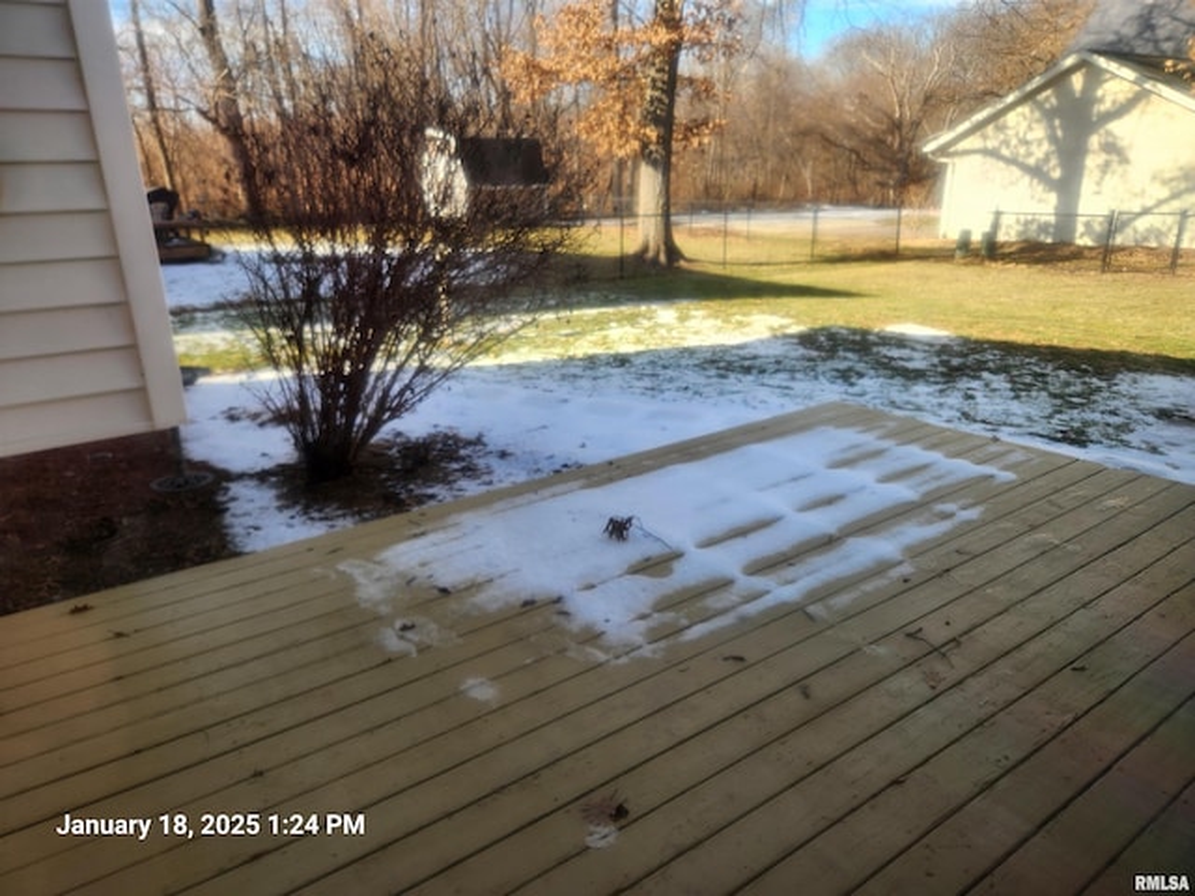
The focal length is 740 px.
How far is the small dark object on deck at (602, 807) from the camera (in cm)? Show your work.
Edges: (579, 809), (630, 810)
Actual span ≈ 9.4 cm
Span in the image = √((630 - 579)² + (810 - 809)²) = 51 px
Distance = focal length × actual span / span in the image = 740 × 9.4 / 51 = 136.4 cm
